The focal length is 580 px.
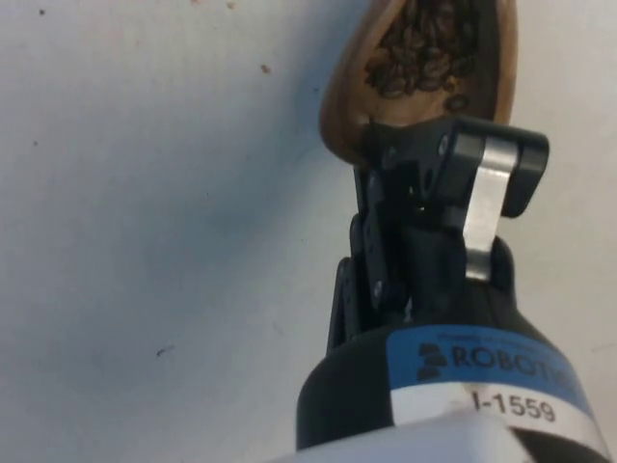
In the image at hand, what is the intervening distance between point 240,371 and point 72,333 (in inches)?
4.49

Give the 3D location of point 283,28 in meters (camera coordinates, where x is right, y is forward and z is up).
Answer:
(-0.012, 0.274, 0.099)

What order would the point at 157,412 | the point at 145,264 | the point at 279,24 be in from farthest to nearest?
the point at 157,412
the point at 145,264
the point at 279,24

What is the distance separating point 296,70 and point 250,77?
23 millimetres

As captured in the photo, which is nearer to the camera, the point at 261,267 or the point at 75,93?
the point at 75,93

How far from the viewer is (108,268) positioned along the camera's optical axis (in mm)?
355

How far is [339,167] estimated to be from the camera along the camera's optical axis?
318mm

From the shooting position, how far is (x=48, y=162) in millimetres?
312

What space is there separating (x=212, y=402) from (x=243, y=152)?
0.208m

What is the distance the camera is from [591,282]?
37.1cm

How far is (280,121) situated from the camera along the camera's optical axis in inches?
11.86

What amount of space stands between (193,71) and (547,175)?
0.196 metres

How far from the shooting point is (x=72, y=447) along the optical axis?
458 mm

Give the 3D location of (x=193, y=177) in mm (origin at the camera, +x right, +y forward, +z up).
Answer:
(-64, 320, 35)

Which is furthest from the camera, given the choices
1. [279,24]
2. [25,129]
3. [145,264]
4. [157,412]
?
[157,412]

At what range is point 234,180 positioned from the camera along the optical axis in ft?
1.054

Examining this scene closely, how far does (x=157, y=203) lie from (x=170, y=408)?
0.590ft

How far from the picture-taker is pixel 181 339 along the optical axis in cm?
39.2

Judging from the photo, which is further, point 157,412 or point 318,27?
point 157,412

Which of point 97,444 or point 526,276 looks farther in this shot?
point 97,444

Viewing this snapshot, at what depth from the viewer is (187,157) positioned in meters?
0.312

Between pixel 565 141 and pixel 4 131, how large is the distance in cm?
29.1

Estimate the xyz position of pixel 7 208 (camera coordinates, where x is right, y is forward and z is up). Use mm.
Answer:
(-169, 329, 18)
